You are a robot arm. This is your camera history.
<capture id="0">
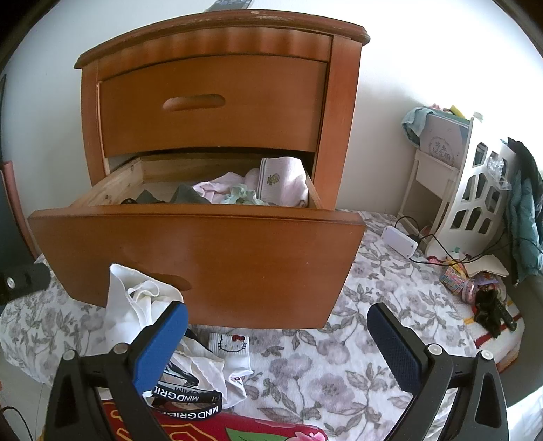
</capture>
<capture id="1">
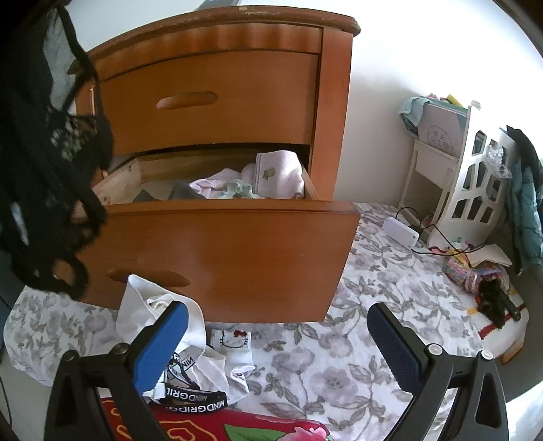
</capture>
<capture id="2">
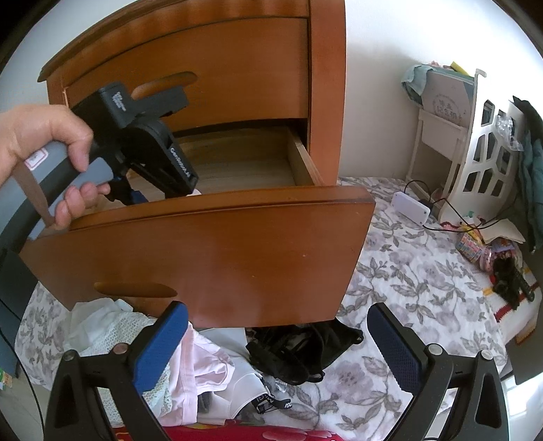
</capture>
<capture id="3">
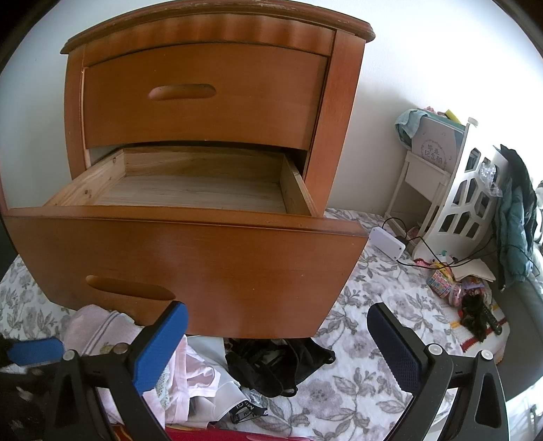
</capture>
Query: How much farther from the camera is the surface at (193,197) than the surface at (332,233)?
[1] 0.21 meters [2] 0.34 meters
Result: 1
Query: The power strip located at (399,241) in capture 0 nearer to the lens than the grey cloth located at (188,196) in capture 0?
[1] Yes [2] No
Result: 2
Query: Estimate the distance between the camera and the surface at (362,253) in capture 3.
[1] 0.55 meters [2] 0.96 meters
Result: 1
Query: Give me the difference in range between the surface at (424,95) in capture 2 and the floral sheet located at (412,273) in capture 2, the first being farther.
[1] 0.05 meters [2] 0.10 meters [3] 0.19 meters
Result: 2
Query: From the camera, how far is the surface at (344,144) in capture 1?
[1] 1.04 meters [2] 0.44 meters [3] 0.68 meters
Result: 3
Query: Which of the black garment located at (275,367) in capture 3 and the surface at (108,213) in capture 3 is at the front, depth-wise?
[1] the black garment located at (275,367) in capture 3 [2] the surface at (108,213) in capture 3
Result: 2
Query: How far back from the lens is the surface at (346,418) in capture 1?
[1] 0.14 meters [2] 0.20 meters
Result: 2
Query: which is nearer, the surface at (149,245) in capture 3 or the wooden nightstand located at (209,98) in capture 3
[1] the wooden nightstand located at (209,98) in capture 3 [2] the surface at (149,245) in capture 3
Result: 2
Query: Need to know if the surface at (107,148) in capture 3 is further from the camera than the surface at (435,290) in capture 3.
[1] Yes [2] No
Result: 2
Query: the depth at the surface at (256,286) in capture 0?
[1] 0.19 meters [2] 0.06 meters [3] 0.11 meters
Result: 1
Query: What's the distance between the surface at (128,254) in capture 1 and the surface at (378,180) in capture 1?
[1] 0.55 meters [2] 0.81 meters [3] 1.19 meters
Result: 2
